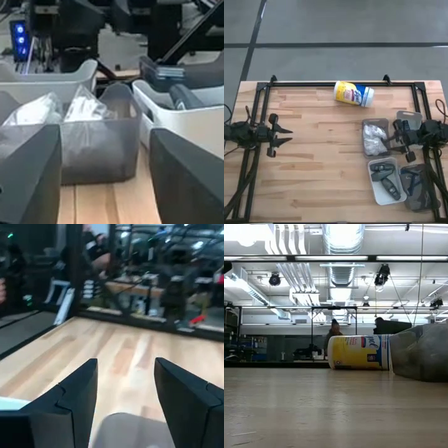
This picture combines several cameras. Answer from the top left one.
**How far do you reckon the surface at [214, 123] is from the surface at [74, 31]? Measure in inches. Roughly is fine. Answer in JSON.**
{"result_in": 9}

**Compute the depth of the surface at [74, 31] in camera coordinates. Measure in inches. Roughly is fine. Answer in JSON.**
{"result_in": 21}

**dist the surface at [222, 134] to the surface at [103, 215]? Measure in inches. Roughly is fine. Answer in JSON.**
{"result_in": 6}

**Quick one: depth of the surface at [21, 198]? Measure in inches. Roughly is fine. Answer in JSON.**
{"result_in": 3}

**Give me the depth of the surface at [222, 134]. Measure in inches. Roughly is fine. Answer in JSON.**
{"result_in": 16}

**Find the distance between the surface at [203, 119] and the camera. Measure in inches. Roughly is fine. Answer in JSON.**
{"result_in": 16}

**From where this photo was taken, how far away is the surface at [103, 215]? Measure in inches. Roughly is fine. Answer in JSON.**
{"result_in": 14}

